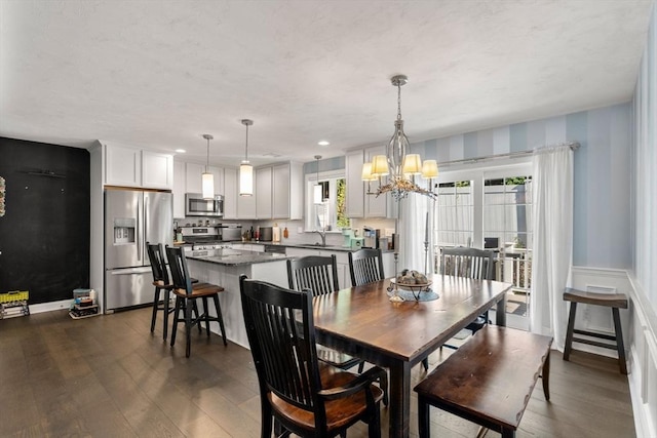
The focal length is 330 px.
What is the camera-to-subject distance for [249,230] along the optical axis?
7172 mm

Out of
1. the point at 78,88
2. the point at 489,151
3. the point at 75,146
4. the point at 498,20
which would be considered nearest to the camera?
the point at 498,20

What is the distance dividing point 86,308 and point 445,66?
17.0 feet

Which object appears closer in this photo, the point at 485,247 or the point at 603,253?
the point at 603,253

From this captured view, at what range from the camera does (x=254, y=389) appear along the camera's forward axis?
8.21ft

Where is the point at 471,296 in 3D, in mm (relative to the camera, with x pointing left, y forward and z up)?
(-989, 2252, -539)

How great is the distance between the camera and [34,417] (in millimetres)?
2143

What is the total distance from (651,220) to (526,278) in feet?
6.68

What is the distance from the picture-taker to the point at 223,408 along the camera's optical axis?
2.24 m

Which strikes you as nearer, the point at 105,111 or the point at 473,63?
the point at 473,63

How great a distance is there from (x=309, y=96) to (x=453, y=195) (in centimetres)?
239

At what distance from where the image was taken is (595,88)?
9.09 ft

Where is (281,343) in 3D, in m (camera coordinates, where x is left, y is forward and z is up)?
(0.20, 1.37, -0.52)

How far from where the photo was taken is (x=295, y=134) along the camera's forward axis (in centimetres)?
424

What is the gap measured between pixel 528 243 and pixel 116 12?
13.8 feet

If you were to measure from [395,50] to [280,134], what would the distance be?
7.65 ft

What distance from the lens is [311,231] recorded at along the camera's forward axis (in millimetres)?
6062

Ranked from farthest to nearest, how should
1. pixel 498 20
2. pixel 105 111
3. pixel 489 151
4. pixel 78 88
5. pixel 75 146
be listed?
1. pixel 75 146
2. pixel 489 151
3. pixel 105 111
4. pixel 78 88
5. pixel 498 20

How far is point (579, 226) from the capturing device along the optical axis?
3.30 m

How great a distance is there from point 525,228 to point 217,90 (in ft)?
11.7

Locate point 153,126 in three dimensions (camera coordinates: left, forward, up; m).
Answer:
(2.06, 3.84, 1.09)

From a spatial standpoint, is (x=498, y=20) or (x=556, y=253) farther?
(x=556, y=253)

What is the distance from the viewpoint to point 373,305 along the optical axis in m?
2.06
